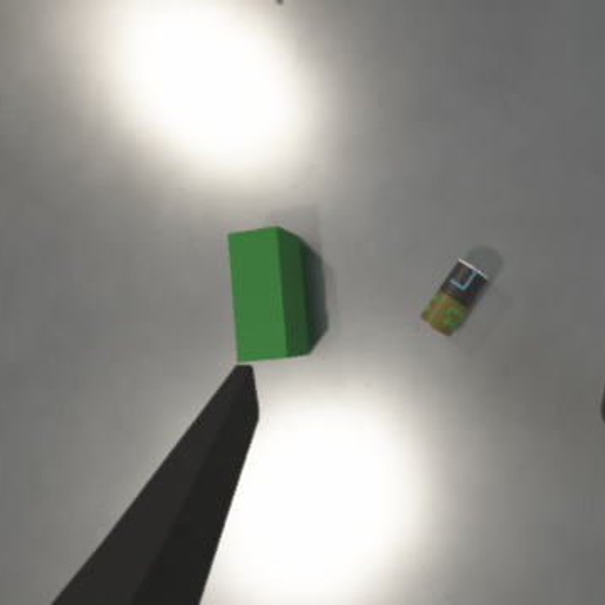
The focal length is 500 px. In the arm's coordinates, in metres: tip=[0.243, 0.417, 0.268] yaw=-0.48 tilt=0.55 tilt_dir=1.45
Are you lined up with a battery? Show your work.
Battery: pixel (454, 298)
Going straight down, the gripper lands at: (474, 348)
Gap right in the picture ~ -0.012 m
Gap up in the picture ~ 0.036 m
Picture right, in the arm's axes = (cos(yaw), sin(yaw)) = (cos(-0.48), sin(-0.48)) = (0.887, -0.462)
Picture up, in the arm's axes = (-sin(yaw), cos(yaw)) = (0.462, 0.887)
Move = gap right * picture right + gap up * picture up = -0.012 * (0.887, -0.462) + 0.036 * (0.462, 0.887) = (0.006, 0.037) m
Target = tip + move = (0.243, 0.417) + (0.006, 0.037) = (0.249, 0.454) m
Distance to move = sqrt(0.006**2 + 0.037**2) = 0.037 m
Lined up (within 0.02 m)? 0.037 >= 0.02, so no
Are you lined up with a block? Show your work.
Block: pixel (268, 294)
Going straight down, the gripper lands at: (474, 348)
Gap right in the picture ~ -0.142 m
Gap up in the picture ~ 0.040 m
Picture right, in the arm's axes = (cos(yaw), sin(yaw)) = (cos(-0.48), sin(-0.48)) = (0.887, -0.462)
Picture up, in the arm's axes = (-sin(yaw), cos(yaw)) = (0.462, 0.887)
Move = gap right * picture right + gap up * picture up = -0.142 * (0.887, -0.462) + 0.040 * (0.462, 0.887) = (-0.107, 0.101) m
Target = tip + move = (0.243, 0.417) + (-0.107, 0.101) = (0.136, 0.518) m
Distance to move = sqrt((-0.107)**2 + 0.101**2) = 0.147 m
Lined up (within 0.02 m)? 0.147 >= 0.02, so no
